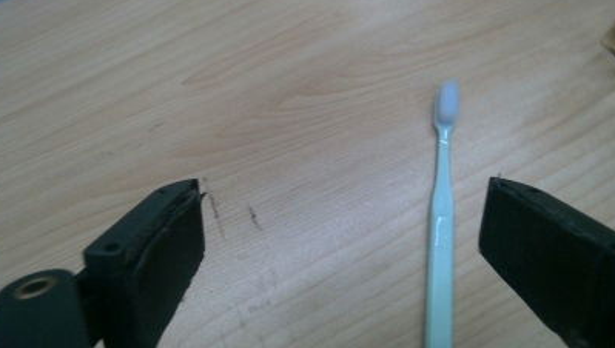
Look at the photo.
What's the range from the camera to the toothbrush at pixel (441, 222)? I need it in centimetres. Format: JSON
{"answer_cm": 18.3}
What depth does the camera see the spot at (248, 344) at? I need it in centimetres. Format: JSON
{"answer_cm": 17.5}
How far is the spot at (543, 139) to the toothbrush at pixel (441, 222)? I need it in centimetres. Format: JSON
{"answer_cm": 8.2}
